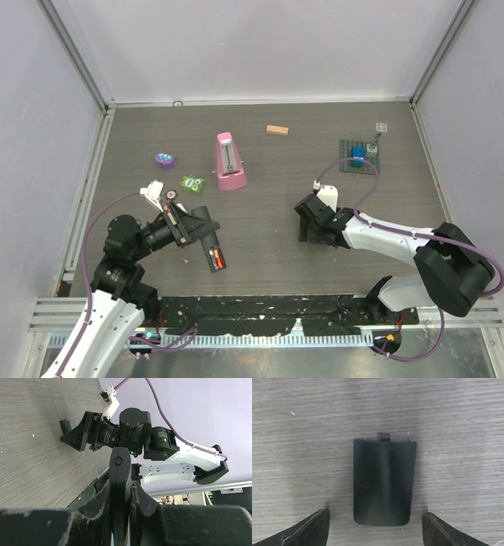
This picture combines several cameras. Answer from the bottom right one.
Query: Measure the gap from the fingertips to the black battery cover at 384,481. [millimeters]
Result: The black battery cover at 384,481 lies roughly 27 mm from the fingertips.
